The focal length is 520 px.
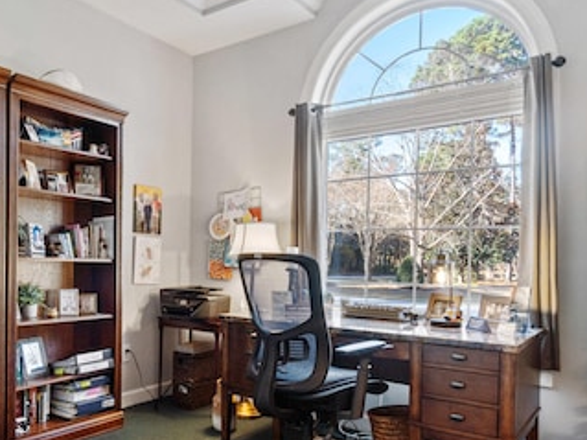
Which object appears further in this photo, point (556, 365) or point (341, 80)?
point (341, 80)

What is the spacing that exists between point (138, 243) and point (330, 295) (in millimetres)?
1411

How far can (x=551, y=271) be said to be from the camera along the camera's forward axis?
292 cm

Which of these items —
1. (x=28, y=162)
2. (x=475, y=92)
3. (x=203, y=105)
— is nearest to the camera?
(x=28, y=162)

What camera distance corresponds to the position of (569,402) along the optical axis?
2943mm

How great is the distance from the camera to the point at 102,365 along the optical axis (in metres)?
3.06

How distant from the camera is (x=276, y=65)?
3.95m

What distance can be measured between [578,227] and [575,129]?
49 cm

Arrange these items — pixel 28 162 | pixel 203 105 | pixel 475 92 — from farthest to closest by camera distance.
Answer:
pixel 203 105
pixel 475 92
pixel 28 162

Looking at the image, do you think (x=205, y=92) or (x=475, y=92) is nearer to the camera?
(x=475, y=92)

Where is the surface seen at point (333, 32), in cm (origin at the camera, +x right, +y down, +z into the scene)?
(23, -127, 373)

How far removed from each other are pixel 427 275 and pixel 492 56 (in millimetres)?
1335

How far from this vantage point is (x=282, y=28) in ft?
12.9

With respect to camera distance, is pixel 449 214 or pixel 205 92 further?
pixel 205 92

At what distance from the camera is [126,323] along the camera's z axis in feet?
11.8

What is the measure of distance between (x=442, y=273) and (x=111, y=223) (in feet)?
6.76

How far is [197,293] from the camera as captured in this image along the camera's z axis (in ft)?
12.0

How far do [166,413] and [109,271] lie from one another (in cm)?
109

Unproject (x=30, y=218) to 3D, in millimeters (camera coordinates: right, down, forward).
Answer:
(-1614, -15, 2941)

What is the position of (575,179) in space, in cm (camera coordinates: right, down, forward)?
(136, -19, 301)

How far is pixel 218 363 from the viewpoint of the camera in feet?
12.2

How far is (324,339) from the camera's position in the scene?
220cm

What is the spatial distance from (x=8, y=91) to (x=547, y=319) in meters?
3.00
